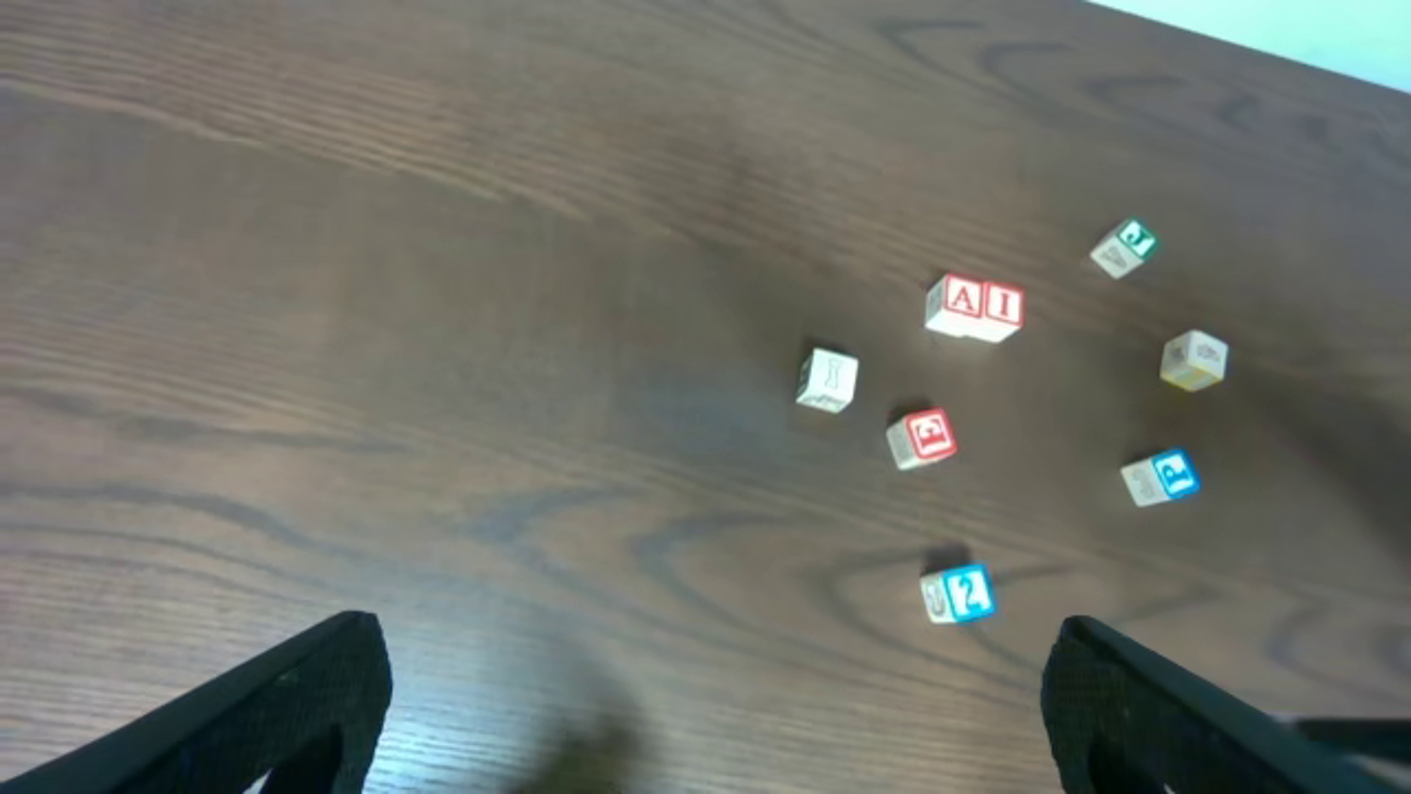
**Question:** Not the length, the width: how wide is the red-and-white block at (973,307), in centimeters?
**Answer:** About 4.0 centimeters.

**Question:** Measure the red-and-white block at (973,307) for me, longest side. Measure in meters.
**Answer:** It measures roughly 0.069 meters.

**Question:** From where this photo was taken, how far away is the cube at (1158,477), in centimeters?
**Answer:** 48.4 centimeters, roughly.

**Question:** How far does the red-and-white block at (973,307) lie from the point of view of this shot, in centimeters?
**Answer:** Somewhere near 49.8 centimeters.

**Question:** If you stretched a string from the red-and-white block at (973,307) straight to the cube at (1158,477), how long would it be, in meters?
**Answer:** About 0.170 meters.

